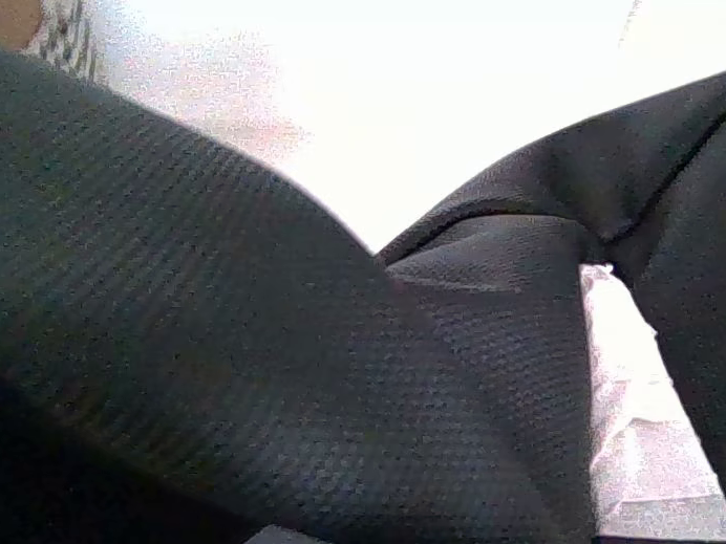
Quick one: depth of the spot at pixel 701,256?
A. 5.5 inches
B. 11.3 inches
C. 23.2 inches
A.

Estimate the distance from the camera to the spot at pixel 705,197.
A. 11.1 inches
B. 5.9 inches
B.

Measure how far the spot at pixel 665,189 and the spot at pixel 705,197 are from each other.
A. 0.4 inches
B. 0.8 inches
A.

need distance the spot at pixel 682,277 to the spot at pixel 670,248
0.4 inches

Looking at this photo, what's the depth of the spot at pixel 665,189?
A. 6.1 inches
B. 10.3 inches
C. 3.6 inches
A.

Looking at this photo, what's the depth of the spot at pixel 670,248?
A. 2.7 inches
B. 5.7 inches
B.

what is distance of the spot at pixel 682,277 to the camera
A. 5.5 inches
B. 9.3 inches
A.

